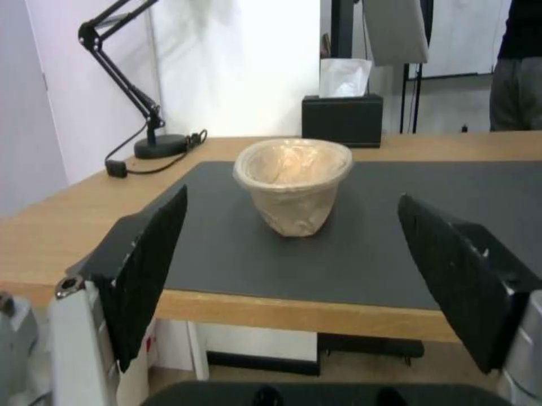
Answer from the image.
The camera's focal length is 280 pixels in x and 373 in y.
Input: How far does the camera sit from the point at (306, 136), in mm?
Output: Roughly 708 mm.
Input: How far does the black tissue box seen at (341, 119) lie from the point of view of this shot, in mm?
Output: Roughly 683 mm.
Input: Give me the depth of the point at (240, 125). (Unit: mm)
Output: I'd estimate 897 mm.
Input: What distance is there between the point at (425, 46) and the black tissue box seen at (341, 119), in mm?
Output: About 1334 mm.
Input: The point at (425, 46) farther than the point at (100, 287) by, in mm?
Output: About 1562 mm further away.
